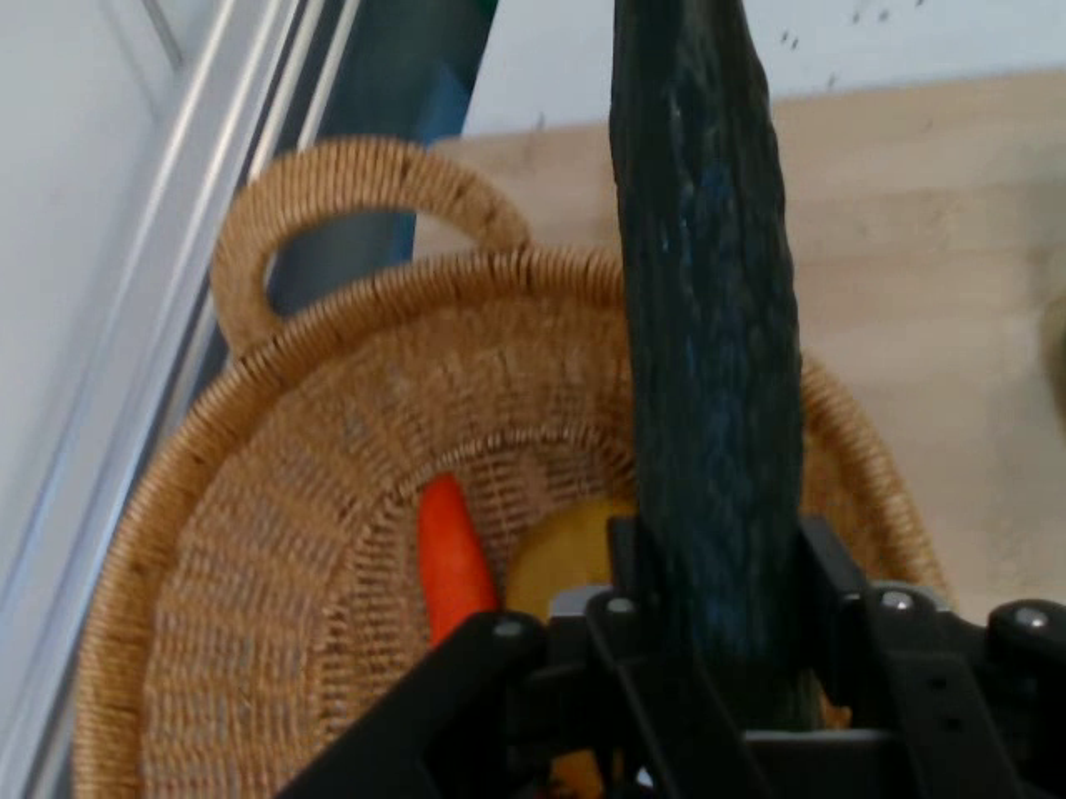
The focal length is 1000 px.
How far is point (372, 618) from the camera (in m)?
0.369
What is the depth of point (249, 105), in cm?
48.3
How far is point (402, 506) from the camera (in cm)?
37.8
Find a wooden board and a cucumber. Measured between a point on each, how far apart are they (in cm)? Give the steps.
Wooden board: at (935, 250), depth ≈ 35.5 cm
Cucumber: at (708, 332), depth ≈ 15.1 cm
Difference across the image ≈ 12.1 cm
Depth difference = 35.5 - 15.1 = 20.4 cm
Straight-line distance = √(difference across the image² + depth difference²) = √(12.1² + 20.4²) = 23.7 cm
